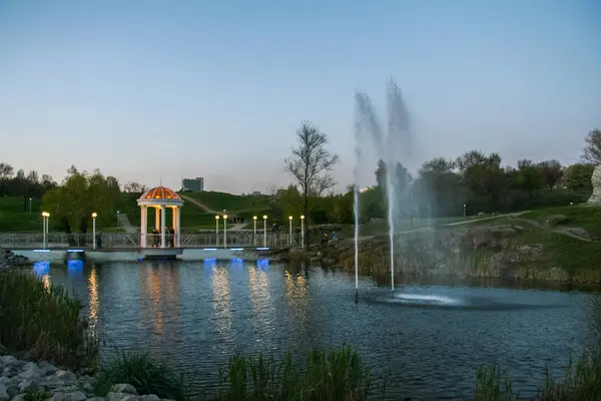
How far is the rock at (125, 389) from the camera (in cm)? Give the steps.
Opposite edges: (110, 389), (137, 392)
Actual size ≈ 38.2 cm
Size in pixels = √((137 - 110)² + (392 - 389)²) = 27 px
Focal length ≈ 590 px
Depth = focal length · actual size / size in pixels = 590 · 38.2 / 27 = 834.7 cm
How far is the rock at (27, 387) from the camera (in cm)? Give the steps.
Opposite edges: (19, 388), (36, 383)
Actual size ≈ 25.5 cm
Size in pixels = √((36 - 19)² + (388 - 383)²) = 18 px
Depth = focal length · actual size / size in pixels = 590 · 25.5 / 18 = 835.8 cm
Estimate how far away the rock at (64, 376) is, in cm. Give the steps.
Opposite edges: (55, 373), (76, 379)
Actual size ≈ 34.6 cm
Size in pixels = √((76 - 55)² + (379 - 373)²) = 22 px
Depth = focal length · actual size / size in pixels = 590 · 34.6 / 22 = 927.9 cm
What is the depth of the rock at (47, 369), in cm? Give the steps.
Opposite edges: (37, 364), (57, 370)
Actual size ≈ 35.7 cm
Size in pixels = √((57 - 37)² + (370 - 364)²) = 21 px
Depth = focal length · actual size / size in pixels = 590 · 35.7 / 21 = 1003.0 cm
